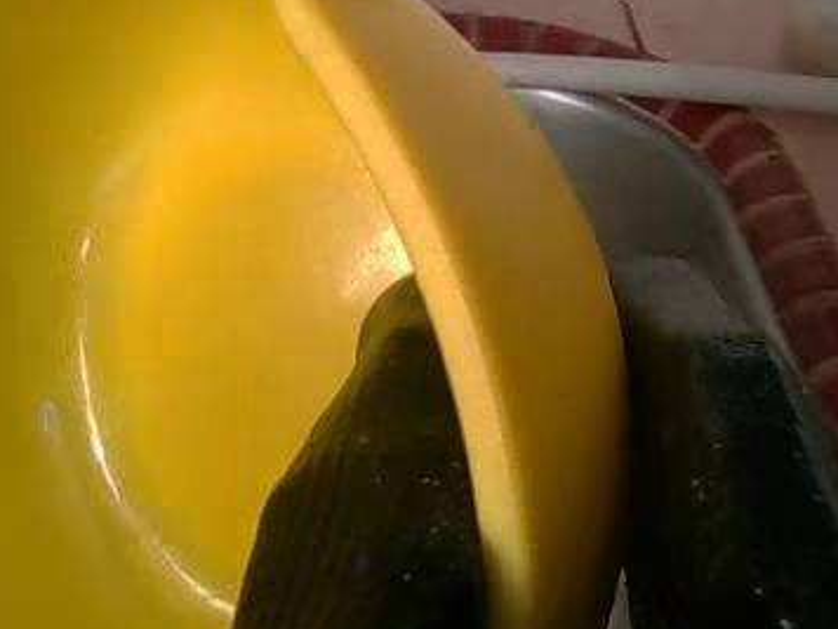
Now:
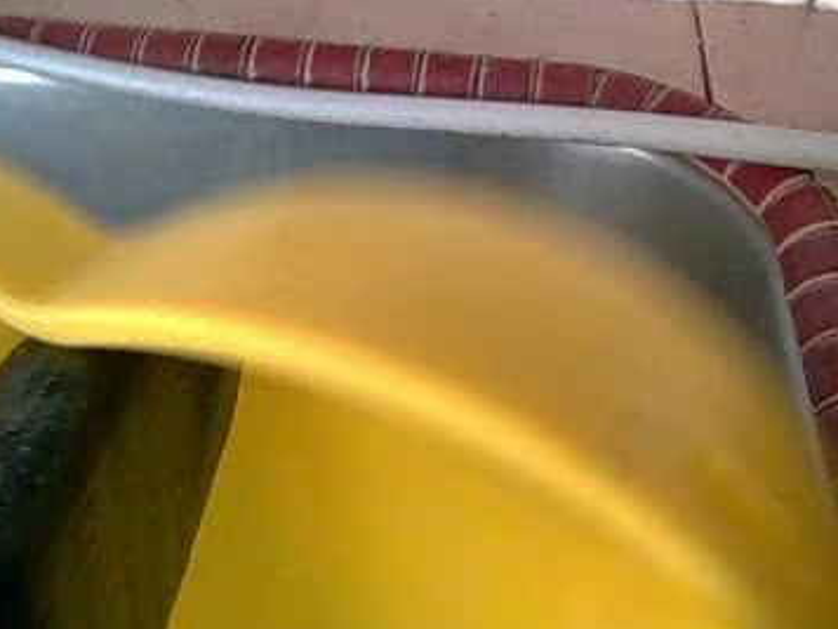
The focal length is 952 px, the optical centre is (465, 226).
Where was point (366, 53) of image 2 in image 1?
hidden
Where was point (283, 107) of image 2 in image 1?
hidden
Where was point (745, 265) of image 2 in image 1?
[692, 196]
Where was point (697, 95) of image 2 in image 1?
[628, 45]
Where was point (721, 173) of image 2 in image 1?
[658, 114]
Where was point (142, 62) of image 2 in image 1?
hidden
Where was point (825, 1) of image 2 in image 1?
out of view
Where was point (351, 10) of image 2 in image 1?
out of view
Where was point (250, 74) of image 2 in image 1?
hidden
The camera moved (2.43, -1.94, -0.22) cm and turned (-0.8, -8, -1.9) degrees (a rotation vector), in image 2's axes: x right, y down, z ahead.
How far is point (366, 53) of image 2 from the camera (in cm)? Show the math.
Same point in image 1: hidden, so can't triangulate
Depth ≈ 31.8 cm
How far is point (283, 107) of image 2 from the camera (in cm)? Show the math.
Same point in image 1: hidden, so can't triangulate
Depth ≈ 30.0 cm
